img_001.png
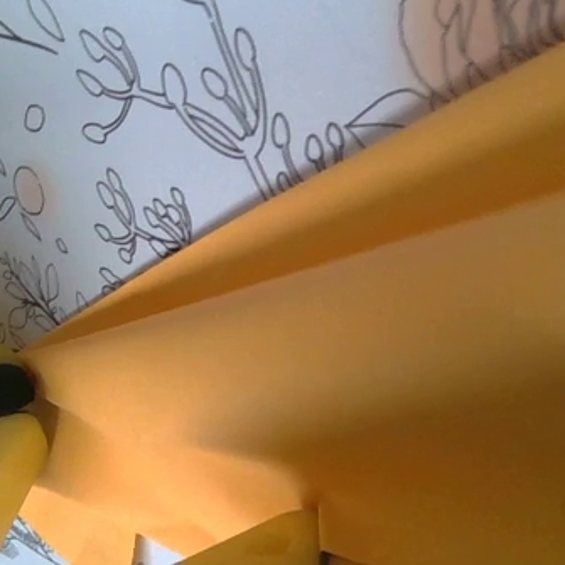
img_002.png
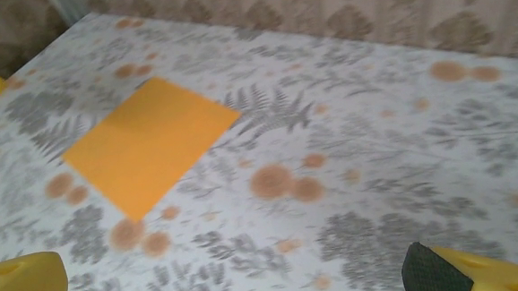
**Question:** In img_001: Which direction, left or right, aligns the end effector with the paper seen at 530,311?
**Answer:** Right.

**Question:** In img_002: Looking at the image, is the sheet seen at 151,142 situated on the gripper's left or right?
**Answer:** Left.

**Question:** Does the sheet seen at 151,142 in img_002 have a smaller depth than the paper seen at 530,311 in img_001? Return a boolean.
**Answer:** False

